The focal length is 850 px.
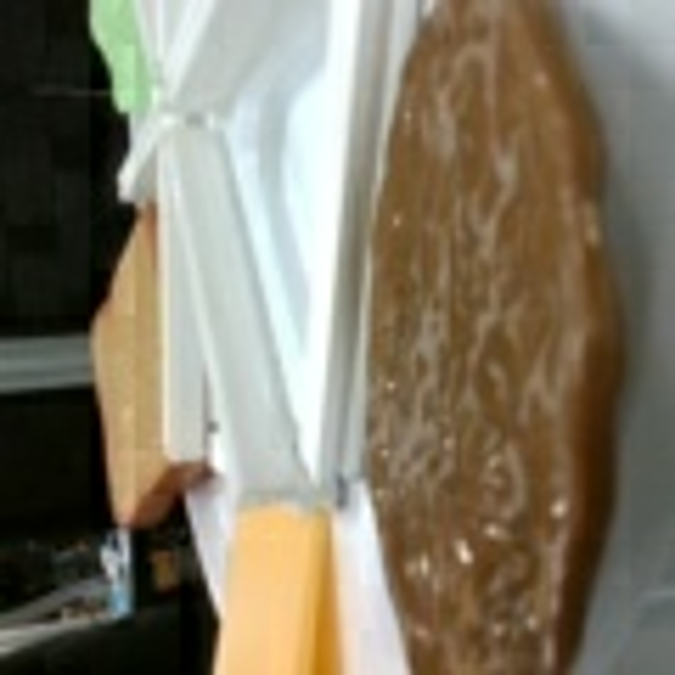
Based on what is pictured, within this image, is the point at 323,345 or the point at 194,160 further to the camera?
the point at 194,160

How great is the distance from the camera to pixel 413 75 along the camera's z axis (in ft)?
0.310

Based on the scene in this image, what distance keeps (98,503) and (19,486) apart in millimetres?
85

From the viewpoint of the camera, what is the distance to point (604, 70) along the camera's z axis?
0.065 meters

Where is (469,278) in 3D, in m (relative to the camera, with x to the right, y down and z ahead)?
(0.009, -0.008, 0.077)

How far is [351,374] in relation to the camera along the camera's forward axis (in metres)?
0.131

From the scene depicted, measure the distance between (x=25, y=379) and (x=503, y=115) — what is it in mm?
550

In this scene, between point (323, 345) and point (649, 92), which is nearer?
point (649, 92)

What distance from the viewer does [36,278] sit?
0.708 m

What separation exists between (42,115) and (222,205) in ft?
1.781

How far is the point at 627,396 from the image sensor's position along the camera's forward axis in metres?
0.073

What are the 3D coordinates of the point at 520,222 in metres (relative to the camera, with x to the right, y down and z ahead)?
(0.012, -0.011, 0.064)

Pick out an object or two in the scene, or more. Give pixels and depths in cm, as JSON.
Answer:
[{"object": "patty", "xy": [492, 340], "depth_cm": 7.0}, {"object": "tray divider", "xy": [357, 284], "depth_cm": 12.3}]

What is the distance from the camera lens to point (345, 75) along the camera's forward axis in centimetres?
10.8

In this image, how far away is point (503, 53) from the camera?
0.219 feet

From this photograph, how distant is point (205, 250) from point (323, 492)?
0.168 feet

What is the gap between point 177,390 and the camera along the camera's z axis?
214 millimetres

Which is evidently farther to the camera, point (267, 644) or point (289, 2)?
point (267, 644)
